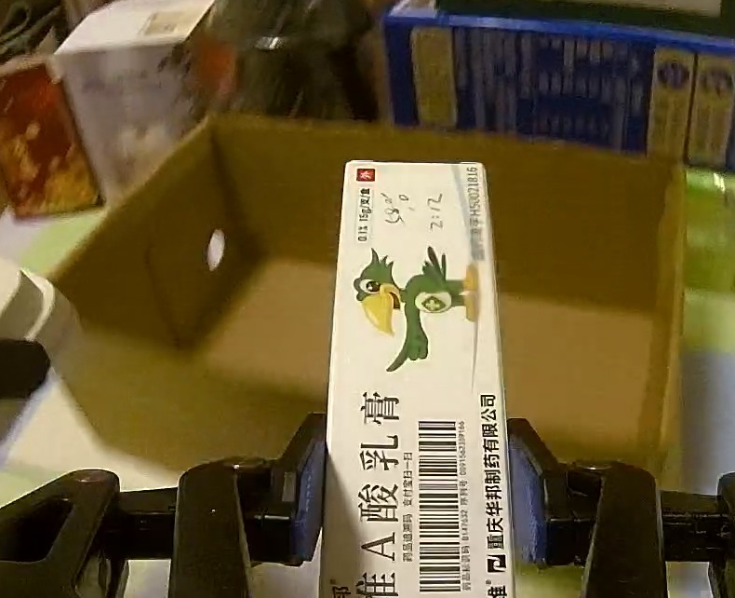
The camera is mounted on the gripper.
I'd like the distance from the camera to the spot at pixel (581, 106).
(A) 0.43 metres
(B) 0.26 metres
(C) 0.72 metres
(A) 0.43 metres

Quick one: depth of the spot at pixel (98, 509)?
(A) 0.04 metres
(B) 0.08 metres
(B) 0.08 metres

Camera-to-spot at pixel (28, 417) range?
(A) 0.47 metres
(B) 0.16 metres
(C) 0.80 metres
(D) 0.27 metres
(A) 0.47 metres

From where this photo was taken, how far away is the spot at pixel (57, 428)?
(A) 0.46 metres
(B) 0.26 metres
(A) 0.46 metres

